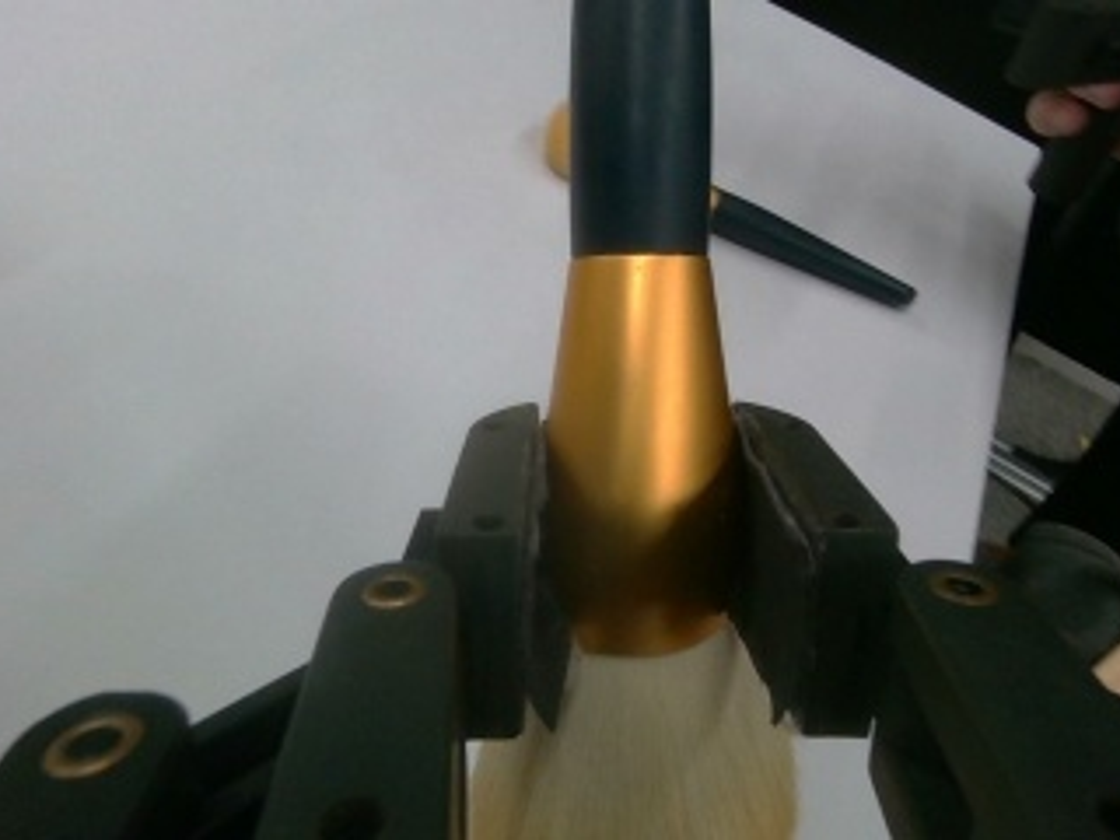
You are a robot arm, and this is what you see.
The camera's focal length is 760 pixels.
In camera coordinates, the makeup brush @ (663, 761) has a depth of 7.9 cm.
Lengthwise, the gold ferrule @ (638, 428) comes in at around 4.1 cm.
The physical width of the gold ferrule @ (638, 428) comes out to 2.0 cm.
